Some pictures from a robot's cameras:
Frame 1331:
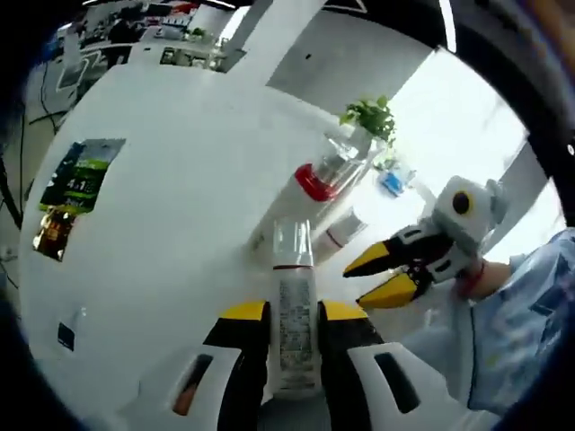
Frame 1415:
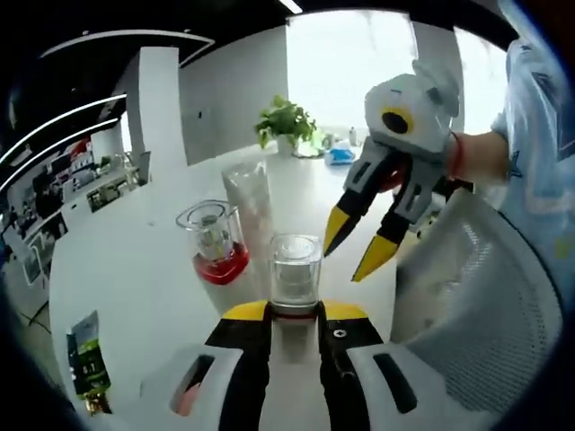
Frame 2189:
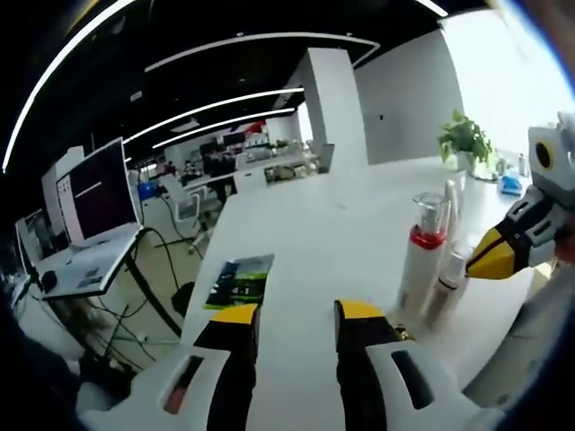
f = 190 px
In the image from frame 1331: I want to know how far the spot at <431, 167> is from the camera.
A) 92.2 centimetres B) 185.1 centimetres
B
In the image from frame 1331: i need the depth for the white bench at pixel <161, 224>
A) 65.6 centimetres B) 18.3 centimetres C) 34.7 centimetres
B
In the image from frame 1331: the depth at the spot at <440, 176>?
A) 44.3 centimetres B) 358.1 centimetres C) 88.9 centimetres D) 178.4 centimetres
D
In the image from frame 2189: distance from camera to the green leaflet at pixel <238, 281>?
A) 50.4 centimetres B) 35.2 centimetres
B
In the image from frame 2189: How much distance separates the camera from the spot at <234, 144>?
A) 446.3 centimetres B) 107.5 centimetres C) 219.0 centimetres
A
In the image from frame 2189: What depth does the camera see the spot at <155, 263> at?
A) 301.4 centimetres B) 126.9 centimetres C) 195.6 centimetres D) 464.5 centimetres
C
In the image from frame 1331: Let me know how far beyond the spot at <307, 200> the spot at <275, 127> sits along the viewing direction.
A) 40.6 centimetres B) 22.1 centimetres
A
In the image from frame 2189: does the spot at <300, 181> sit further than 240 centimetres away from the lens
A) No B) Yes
A
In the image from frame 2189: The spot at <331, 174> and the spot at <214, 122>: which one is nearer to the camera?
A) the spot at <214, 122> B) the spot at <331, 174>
B
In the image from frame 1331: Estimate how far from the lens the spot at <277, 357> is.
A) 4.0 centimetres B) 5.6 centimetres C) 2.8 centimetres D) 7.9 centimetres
D
